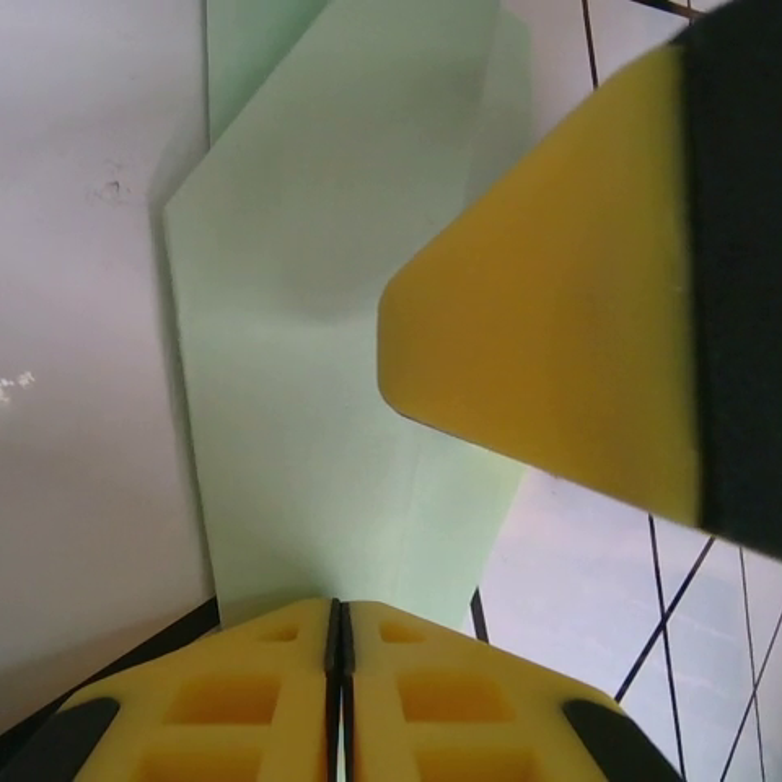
| horizontal and vertical TCP correction for the green paper at [333, 497] (millimeters) | left by 1, up by 10 |
| end effector to the green paper at [333, 497] axial (millimeters) | 18 |
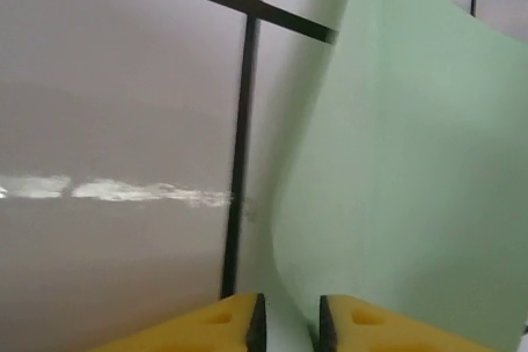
| end effector to the paper at [431, 174] axial (millimeters) | 61 |
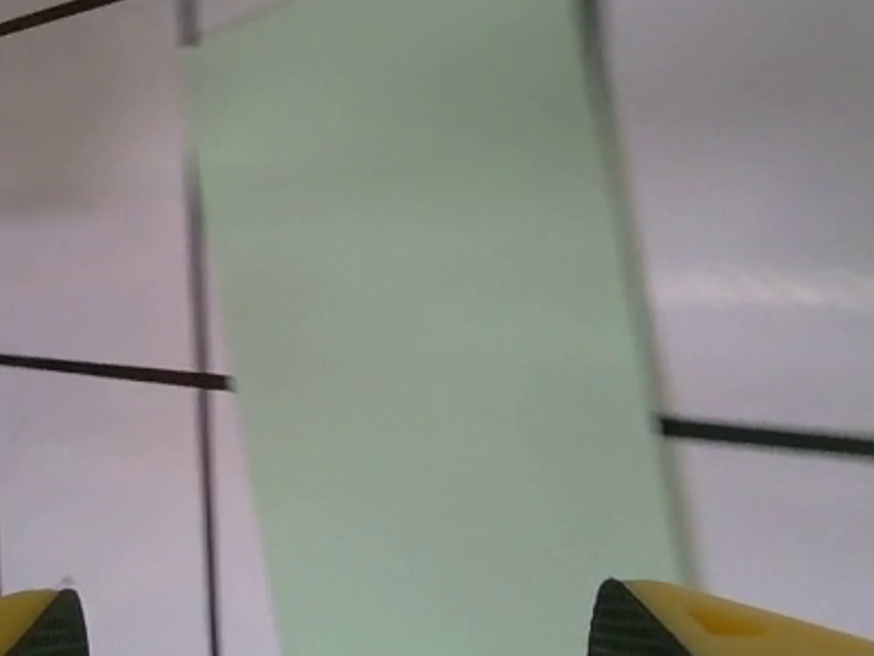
| end effector to the green paper at [415, 210] axial (millimeters) | 99 |
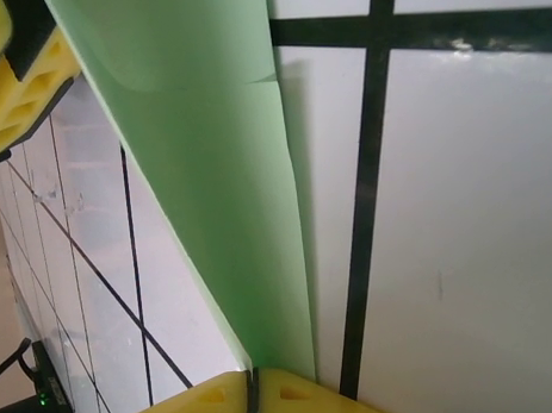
| end effector to the thin pale mint-green paper sheet at [161, 13] axial (millimeters) | 10 |
